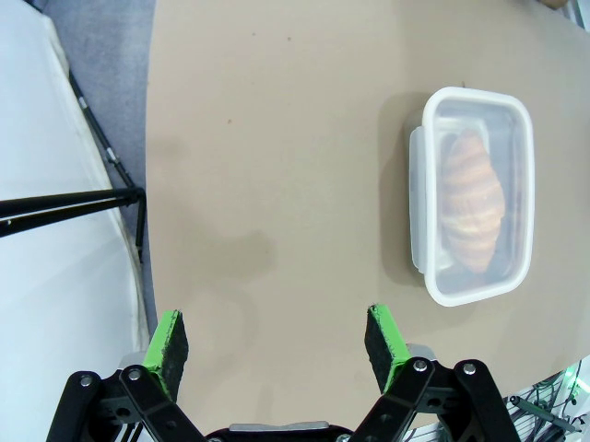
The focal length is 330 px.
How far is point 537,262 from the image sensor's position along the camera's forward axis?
1.180 ft

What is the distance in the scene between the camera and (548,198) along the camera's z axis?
13.65 inches

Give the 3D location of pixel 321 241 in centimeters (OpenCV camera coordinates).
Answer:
(2.4, 1.5, 31.1)

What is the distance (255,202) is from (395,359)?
0.217 metres

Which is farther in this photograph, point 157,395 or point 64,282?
point 64,282

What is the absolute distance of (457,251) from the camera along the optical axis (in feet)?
1.087

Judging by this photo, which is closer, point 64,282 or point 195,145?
point 195,145

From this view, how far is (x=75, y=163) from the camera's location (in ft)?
2.877

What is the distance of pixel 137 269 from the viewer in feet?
3.317

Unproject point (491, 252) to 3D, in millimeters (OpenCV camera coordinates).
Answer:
(220, 30, 330)

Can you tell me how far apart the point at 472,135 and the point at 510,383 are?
0.368 metres

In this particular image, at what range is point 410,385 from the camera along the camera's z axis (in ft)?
0.282

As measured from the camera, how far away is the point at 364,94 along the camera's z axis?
0.967 ft

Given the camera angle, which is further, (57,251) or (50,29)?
(50,29)

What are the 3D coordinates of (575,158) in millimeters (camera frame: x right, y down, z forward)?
(395, -95, 346)

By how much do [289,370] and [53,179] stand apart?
2.740 feet

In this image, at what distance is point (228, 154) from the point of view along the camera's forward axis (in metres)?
0.286

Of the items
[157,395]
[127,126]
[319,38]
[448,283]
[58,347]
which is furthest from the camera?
[127,126]

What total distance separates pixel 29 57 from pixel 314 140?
1079 mm

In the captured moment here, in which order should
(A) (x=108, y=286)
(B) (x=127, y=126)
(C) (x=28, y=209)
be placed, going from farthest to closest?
1. (B) (x=127, y=126)
2. (A) (x=108, y=286)
3. (C) (x=28, y=209)

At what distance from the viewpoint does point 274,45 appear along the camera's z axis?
10.85 inches

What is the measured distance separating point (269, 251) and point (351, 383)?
0.179m

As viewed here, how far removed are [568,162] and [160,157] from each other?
0.499 m
